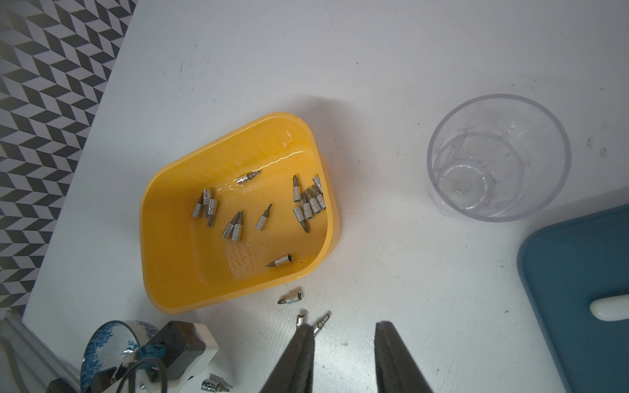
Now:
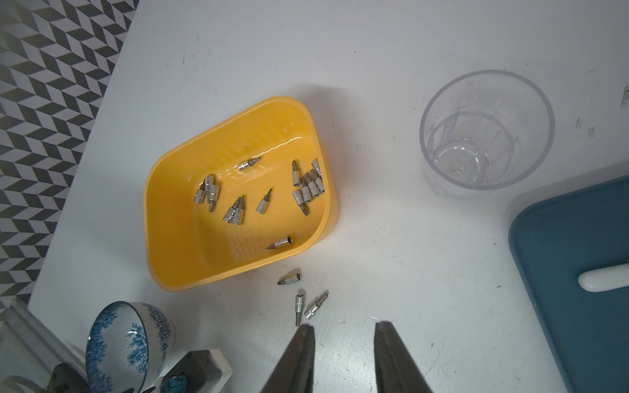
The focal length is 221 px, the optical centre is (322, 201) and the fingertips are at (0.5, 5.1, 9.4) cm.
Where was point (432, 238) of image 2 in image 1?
[437, 259]
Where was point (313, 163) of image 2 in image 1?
[314, 178]
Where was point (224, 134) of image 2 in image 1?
[223, 149]
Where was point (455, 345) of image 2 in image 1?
[461, 371]
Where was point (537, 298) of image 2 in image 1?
[547, 325]
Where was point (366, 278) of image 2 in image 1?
[369, 299]
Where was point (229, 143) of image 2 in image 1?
[228, 157]
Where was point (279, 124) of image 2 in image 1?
[279, 138]
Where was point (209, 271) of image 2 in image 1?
[208, 288]
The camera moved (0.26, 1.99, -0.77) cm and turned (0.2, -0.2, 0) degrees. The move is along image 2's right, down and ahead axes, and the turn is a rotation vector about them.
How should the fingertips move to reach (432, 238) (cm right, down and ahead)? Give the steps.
Same point in image 1: (437, 259)
Lens distortion: small, but non-square pixels can throw off triangulation
Depth by eye ≈ 23.5 cm
Right of the camera ≈ 11.7 cm
Down from the camera ≈ 3.7 cm
From the fingertips = (right, down, depth) - fingertips = (11.7, 3.7, 23.5) - (0.5, 5.1, 9.4) = (11.2, -1.4, 14.1) cm
Between the fingers? no
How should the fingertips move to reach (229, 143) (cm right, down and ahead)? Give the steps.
Same point in image 1: (228, 157)
Lens distortion: small, but non-square pixels can throw off triangulation
Depth by eye ≈ 28.8 cm
Right of the camera ≈ -12.2 cm
Down from the camera ≈ -7.1 cm
From the fingertips = (right, down, depth) - fingertips = (-12.2, -7.1, 28.8) - (0.5, 5.1, 9.4) = (-12.7, -12.2, 19.4) cm
Between the fingers? no
